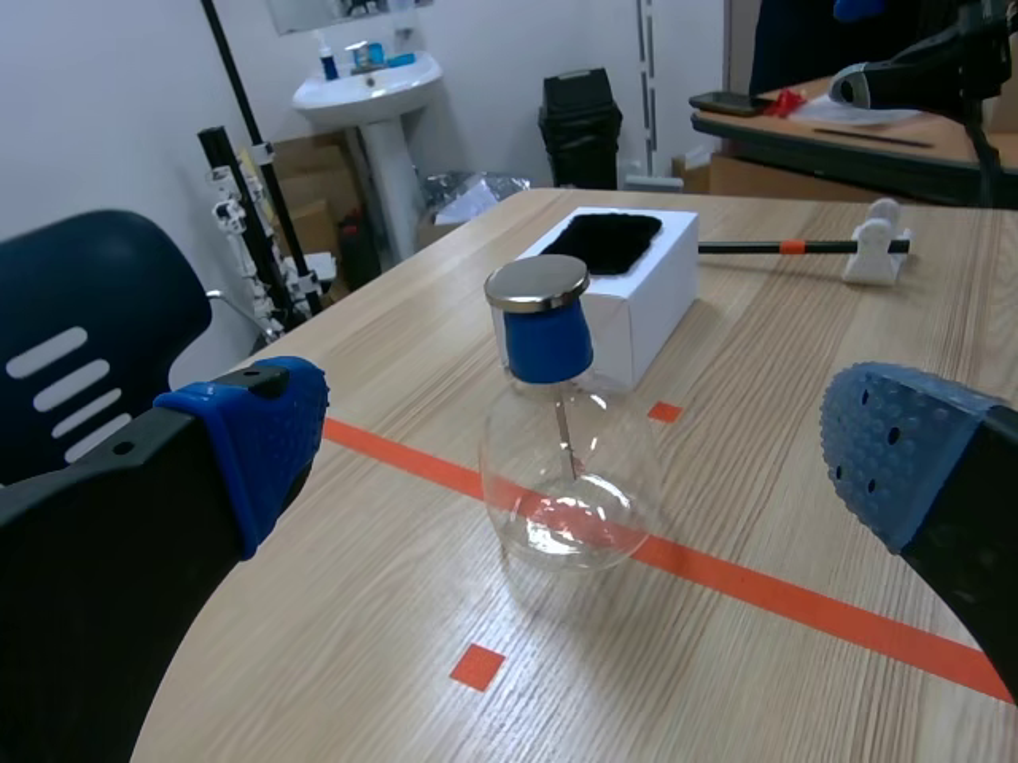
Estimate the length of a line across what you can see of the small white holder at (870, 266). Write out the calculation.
Actual size: about 7.0 cm
Opposite edges: (870, 283), (891, 199)
Size in pixels = sqrt((891 - 870)^2 + (283 - 199)^2) = 87 px
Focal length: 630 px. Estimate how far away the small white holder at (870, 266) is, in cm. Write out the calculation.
Depth = focal length * actual size / size in pixels = 630 * 7.0 / 87 = 50.7 cm
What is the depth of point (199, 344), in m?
1.827
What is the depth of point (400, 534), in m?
0.372
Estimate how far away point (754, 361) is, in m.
0.462
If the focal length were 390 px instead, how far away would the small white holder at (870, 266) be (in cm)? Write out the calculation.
Depth = focal length * actual size / size in pixels = 390 * 7.0 / 87 = 31.4 cm
